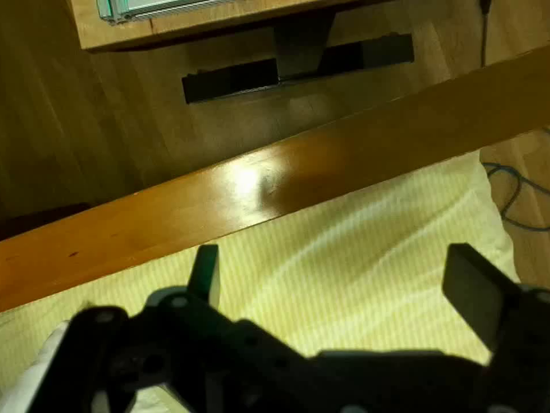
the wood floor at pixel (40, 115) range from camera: 1.218 metres.
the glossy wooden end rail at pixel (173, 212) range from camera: 0.389 metres.
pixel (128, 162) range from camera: 1.229 metres.
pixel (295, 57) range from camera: 0.950 metres.
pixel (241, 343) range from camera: 0.090 metres.
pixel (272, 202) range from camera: 0.383 metres.
